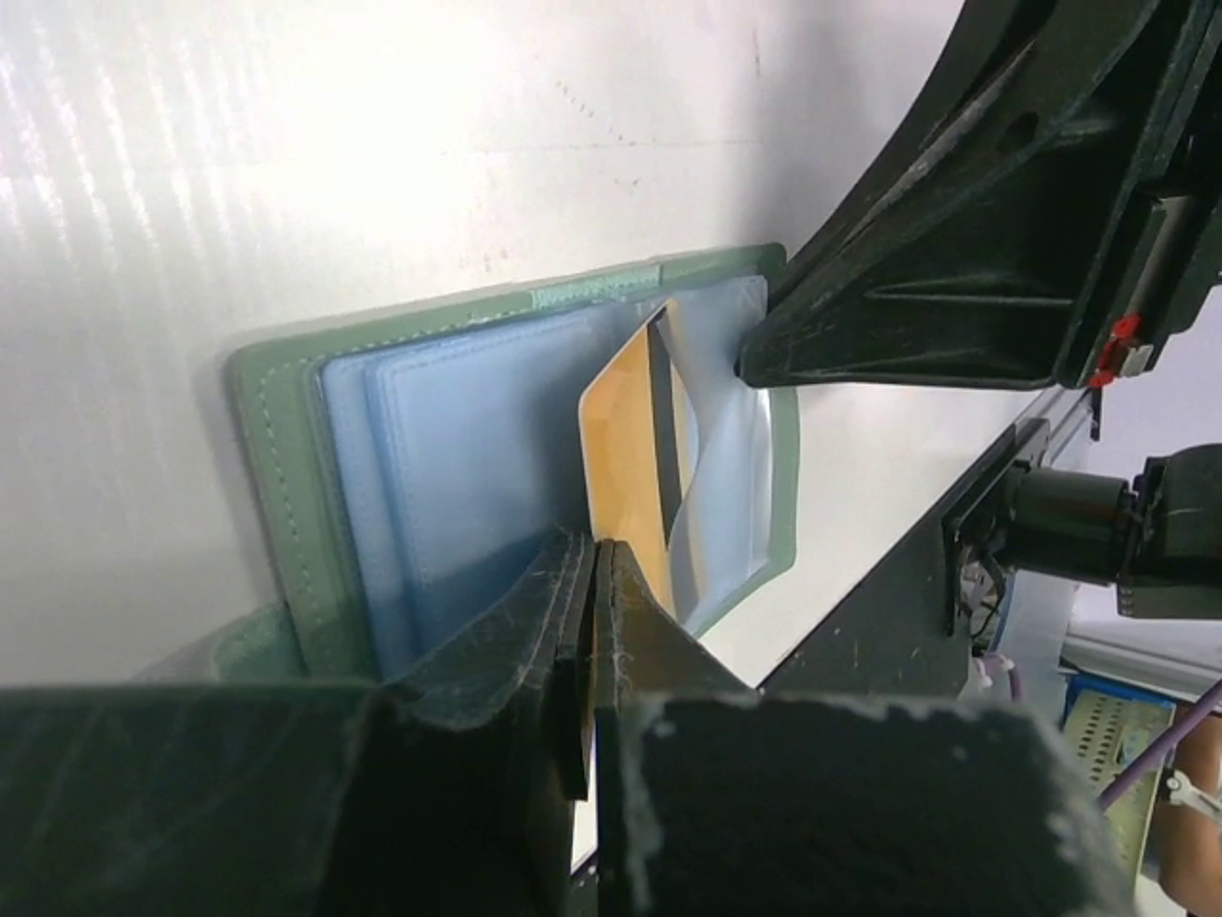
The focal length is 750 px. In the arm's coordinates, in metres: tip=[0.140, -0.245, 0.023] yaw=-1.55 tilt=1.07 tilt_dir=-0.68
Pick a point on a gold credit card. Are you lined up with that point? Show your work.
Gold credit card: pixel (627, 449)
Spot straight below the gripper: (546, 530)
Offset right in the picture ≈ 0.018 m
Offset up in the picture ≈ 0.016 m
Picture right, in the arm's axes = (cos(yaw), sin(yaw)) = (cos(-1.55), sin(-1.55)) = (0.021, -1.000)
Picture up, in the arm's axes = (-sin(yaw), cos(yaw)) = (1.000, 0.021)
Move = offset right · picture right + offset up · picture up = 0.018 · (0.021, -1.000) + 0.016 · (1.000, 0.021) = (0.016, -0.018) m
Target = tip + move = (0.140, -0.245) + (0.016, -0.018) = (0.156, -0.263) m
Length of the move = √(0.016² + (-0.018)²) = 0.024 m
Lined up (within 0.02 m)? 0.024 ≥ 0.02, so no
